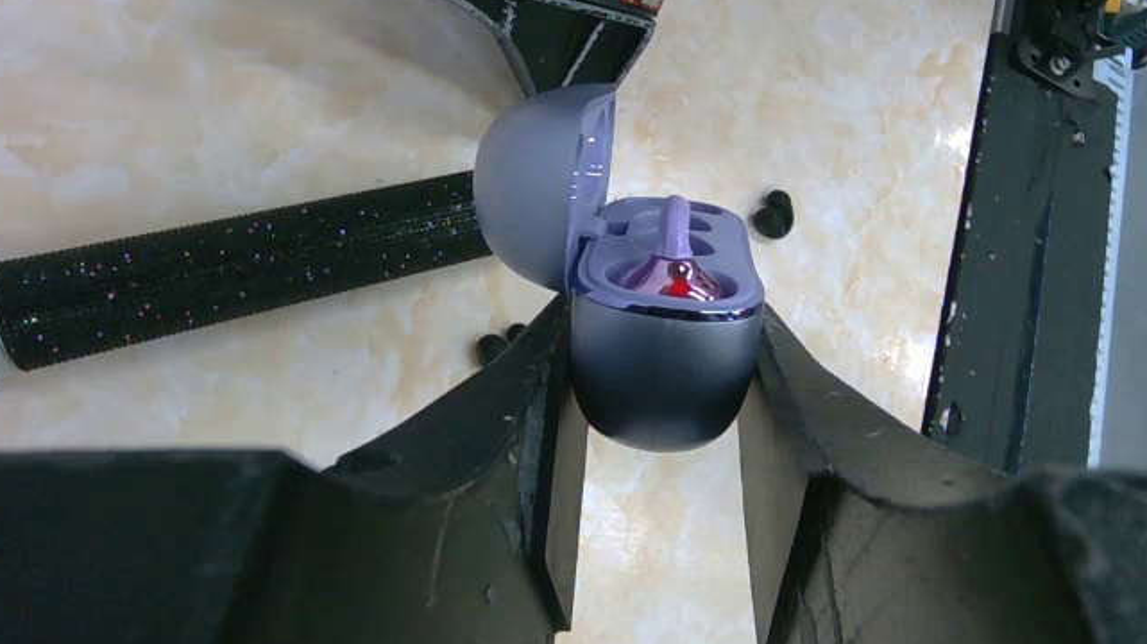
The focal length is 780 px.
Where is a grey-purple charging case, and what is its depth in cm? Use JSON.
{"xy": [661, 349], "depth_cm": 10.1}
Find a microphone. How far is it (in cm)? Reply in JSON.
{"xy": [65, 305], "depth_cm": 25.8}
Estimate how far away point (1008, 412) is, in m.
0.458
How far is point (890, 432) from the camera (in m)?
0.083
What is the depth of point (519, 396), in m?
0.093
